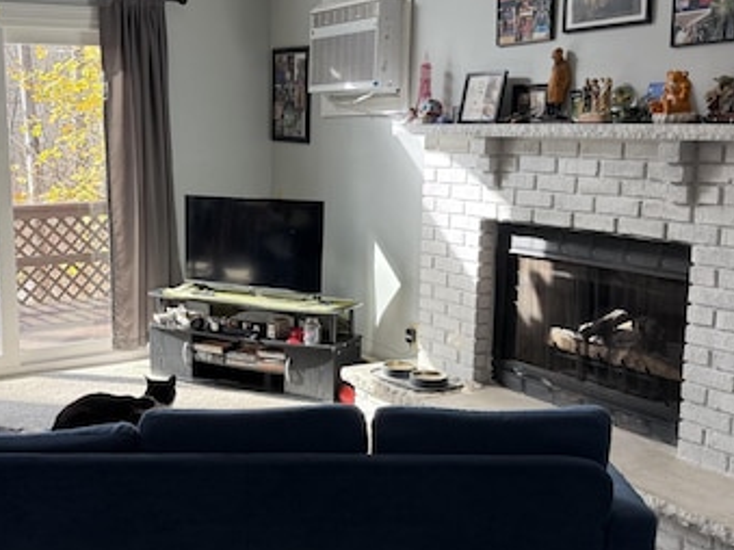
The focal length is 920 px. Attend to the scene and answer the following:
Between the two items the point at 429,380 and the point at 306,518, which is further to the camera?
the point at 429,380

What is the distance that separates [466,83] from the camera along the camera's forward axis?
460 centimetres

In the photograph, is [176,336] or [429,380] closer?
[429,380]

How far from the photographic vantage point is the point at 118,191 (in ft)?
18.1

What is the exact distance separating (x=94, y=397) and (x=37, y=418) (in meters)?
2.19

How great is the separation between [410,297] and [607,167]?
5.33ft

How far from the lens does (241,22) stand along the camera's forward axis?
6010mm

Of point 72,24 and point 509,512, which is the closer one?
point 509,512

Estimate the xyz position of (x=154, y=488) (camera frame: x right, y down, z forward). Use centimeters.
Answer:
(-51, 52, 217)

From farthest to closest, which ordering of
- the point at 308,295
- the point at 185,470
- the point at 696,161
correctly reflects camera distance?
the point at 308,295 > the point at 696,161 > the point at 185,470

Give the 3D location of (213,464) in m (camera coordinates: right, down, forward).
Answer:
(-0.37, 0.46, 2.18)

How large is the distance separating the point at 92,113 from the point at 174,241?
94cm

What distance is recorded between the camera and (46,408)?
474 centimetres

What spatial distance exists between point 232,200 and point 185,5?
1.38 meters

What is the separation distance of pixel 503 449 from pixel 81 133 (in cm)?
402

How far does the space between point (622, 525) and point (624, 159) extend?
6.20 feet

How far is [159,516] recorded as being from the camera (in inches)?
86.1

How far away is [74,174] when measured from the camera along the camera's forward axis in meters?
5.53

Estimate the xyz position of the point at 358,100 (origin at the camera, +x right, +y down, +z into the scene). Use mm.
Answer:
(-59, -1010, 5376)

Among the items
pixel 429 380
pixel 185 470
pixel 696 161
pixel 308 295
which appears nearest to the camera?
pixel 185 470

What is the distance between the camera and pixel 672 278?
3.72 metres

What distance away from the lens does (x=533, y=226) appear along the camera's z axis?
432 centimetres

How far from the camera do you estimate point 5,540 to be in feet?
7.06
